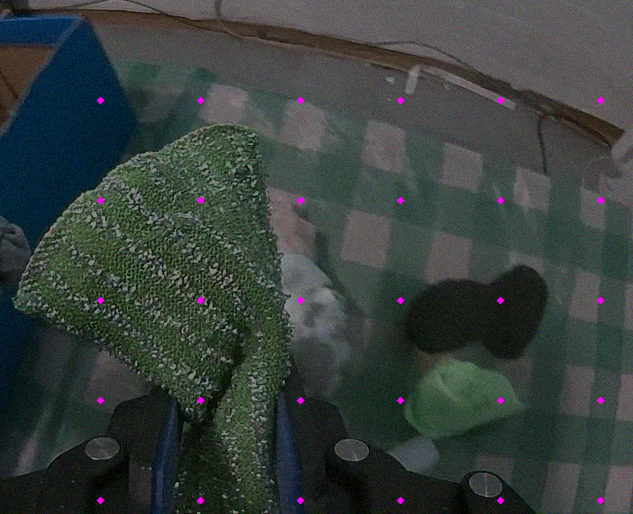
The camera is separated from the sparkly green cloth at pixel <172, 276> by nine centimetres.
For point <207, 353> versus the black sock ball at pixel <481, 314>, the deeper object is the black sock ball at pixel <481, 314>.
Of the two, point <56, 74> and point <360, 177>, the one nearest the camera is point <56, 74>.
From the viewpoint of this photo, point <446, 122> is eighty-two centimetres away.
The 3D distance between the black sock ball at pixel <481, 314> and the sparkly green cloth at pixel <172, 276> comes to twenty-one centimetres.
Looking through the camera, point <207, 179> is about ten centimetres away.
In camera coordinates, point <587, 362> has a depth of twenty-eight centimetres.
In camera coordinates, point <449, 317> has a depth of twenty-six centimetres.
